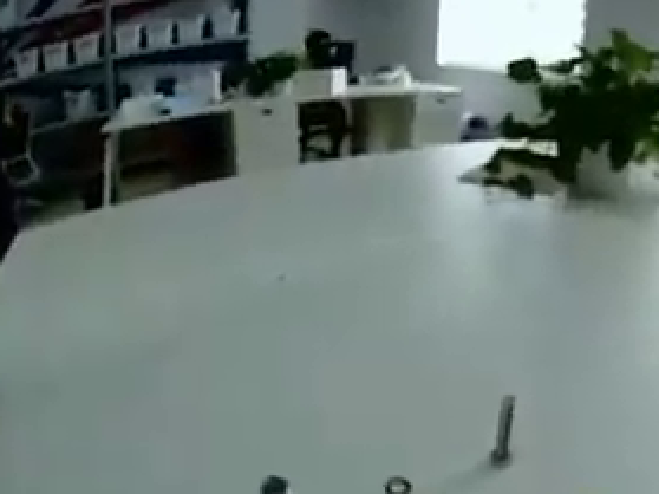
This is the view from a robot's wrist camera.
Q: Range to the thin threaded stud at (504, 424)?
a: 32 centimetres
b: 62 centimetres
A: a
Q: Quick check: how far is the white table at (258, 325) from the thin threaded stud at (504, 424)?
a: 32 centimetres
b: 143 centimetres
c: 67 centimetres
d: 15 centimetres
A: a
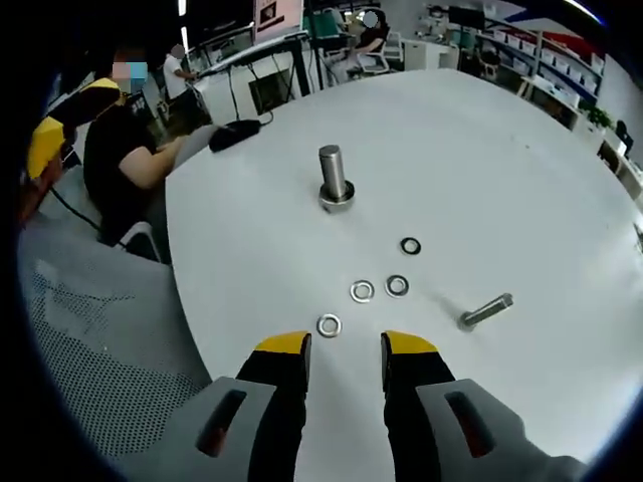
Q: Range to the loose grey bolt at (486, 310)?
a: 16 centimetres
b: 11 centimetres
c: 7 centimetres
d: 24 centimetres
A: b
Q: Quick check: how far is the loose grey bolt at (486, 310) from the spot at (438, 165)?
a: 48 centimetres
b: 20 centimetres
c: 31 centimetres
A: b
